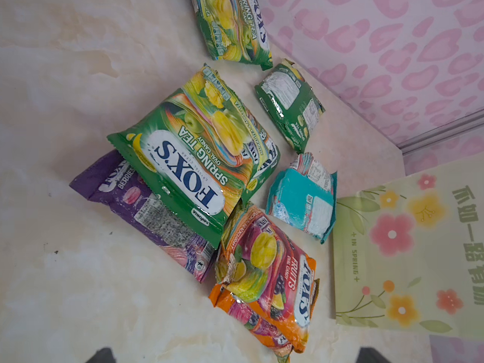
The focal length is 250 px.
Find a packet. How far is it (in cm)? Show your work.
Pixel: (293, 106)
Edge pixels: (270, 73), (311, 132)
Size in pixels = √((311 - 270)² + (132 - 73)²) = 72 px
Physical size ≈ 12.1 cm
Distance from the camera = focal length × physical size / size in pixels = 250 × 12.1 / 72 = 42.0 cm
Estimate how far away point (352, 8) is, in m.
0.466
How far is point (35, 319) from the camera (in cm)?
20.8
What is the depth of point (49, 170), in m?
0.234
